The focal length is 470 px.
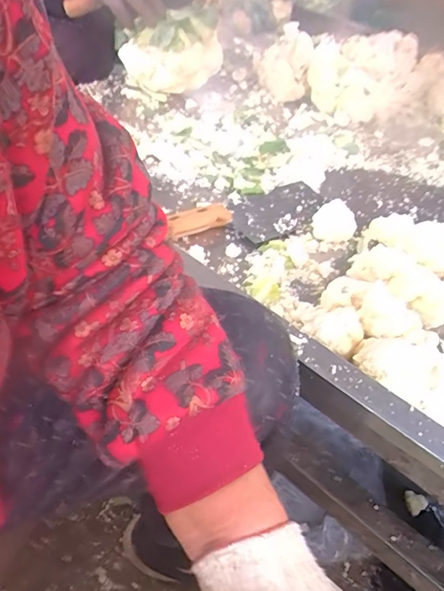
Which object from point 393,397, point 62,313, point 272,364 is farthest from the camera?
point 393,397

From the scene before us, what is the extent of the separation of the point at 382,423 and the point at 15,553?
59.3 centimetres

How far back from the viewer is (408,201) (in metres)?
0.782

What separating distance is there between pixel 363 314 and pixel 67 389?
1.044 ft

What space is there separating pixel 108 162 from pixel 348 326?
305 millimetres

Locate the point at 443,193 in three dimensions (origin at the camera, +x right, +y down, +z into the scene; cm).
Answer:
(38.7, -17.8, 81.3)

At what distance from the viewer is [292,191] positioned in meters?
0.733

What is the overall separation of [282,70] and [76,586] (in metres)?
1.012

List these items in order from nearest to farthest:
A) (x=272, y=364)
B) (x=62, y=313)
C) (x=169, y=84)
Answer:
(x=62, y=313), (x=272, y=364), (x=169, y=84)

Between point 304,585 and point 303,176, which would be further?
point 303,176

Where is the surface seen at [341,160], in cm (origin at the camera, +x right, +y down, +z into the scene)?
(21.6, -24.5, 84.1)

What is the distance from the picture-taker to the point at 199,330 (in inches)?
11.86

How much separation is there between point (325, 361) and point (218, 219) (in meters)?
0.289

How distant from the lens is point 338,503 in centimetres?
55.5

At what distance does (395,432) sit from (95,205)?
0.300 m

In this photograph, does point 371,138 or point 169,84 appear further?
point 371,138

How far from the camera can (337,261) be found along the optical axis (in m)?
0.641

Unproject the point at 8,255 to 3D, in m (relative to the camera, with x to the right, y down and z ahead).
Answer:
(-0.092, -0.017, 0.200)

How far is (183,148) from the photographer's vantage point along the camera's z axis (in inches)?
30.89

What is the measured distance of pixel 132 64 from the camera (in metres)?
0.853

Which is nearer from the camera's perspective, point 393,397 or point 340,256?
point 393,397

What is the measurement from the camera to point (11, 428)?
34.7 centimetres

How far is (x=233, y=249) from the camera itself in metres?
0.618
